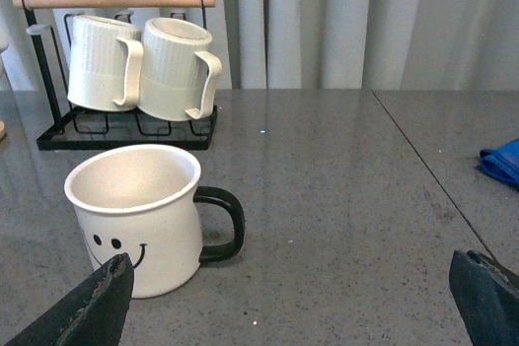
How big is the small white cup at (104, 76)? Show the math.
Real size ~ 10.3 cm
Opposite edges: (102, 110), (108, 19)
Size in pixels = sqrt((108 - 102)**2 + (110 - 19)**2) = 91 px
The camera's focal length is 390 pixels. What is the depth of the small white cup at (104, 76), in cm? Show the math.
Distance from the camera = focal length * real size / size in pixels = 390 * 10.3 / 91 = 44.1 cm
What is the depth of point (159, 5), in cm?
48.1
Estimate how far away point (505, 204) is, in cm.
39.7
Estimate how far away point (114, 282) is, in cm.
8.9
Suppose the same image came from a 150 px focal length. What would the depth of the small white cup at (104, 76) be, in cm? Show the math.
Distance from the camera = focal length * real size / size in pixels = 150 * 10.3 / 91 = 17.0 cm
